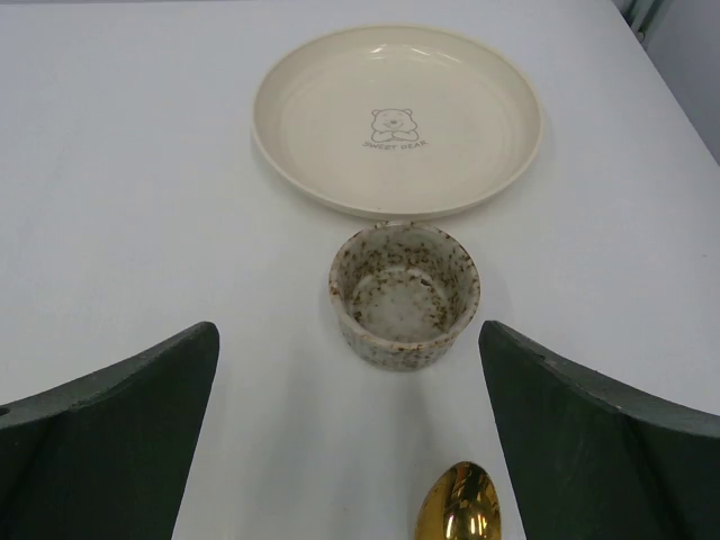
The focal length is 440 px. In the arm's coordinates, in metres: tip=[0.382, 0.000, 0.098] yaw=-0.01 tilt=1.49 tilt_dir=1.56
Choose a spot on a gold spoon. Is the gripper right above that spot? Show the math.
Gold spoon: at (459, 513)
Going straight down, the gripper lands at: (353, 411)
Offset right in the picture ≈ 0.041 m
Offset up in the picture ≈ -0.048 m
Picture right, in the arm's axes = (cos(yaw), sin(yaw)) = (cos(-0.01), sin(-0.01)) = (1.000, -0.010)
Picture up, in the arm's axes = (-sin(yaw), cos(yaw)) = (0.010, 1.000)
Move = offset right * picture right + offset up * picture up = 0.041 * (1.000, -0.010) + (-0.048) * (0.010, 1.000) = (0.041, -0.048) m
New position = tip + move = (0.382, 0.000) + (0.041, -0.048) = (0.423, -0.048) m
Distance to move = sqrt(0.041^2 + (-0.048)^2) = 0.063 m
Lined up (within 0.02 m)? 0.063 >= 0.02, so no
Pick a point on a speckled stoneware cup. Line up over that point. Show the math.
Speckled stoneware cup: at (405, 295)
Going straight down, the gripper lands at: (353, 411)
Offset right in the picture ≈ 0.028 m
Offset up in the picture ≈ 0.061 m
Picture right, in the arm's axes = (cos(yaw), sin(yaw)) = (cos(-0.01), sin(-0.01)) = (1.000, -0.010)
Picture up, in the arm's axes = (-sin(yaw), cos(yaw)) = (0.010, 1.000)
Move = offset right * picture right + offset up * picture up = 0.028 * (1.000, -0.010) + 0.061 * (0.010, 1.000) = (0.029, 0.061) m
New position = tip + move = (0.382, 0.000) + (0.029, 0.061) = (0.411, 0.061) m
Distance to move = sqrt(0.029^2 + 0.061^2) = 0.068 m
Already lined up (within 0.02 m)? 0.068 >= 0.02, so no
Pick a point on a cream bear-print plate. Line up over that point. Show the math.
Cream bear-print plate: at (396, 118)
Going straight down, the gripper lands at: (353, 411)
Offset right in the picture ≈ 0.031 m
Offset up in the picture ≈ 0.215 m
Picture right, in the arm's axes = (cos(yaw), sin(yaw)) = (cos(-0.01), sin(-0.01)) = (1.000, -0.010)
Picture up, in the arm's axes = (-sin(yaw), cos(yaw)) = (0.010, 1.000)
Move = offset right * picture right + offset up * picture up = 0.031 * (1.000, -0.010) + 0.215 * (0.010, 1.000) = (0.033, 0.215) m
New position = tip + move = (0.382, 0.000) + (0.033, 0.215) = (0.415, 0.215) m
Distance to move = sqrt(0.033^2 + 0.215^2) = 0.218 m
Already lined up (within 0.02 m)? 0.218 >= 0.02, so no
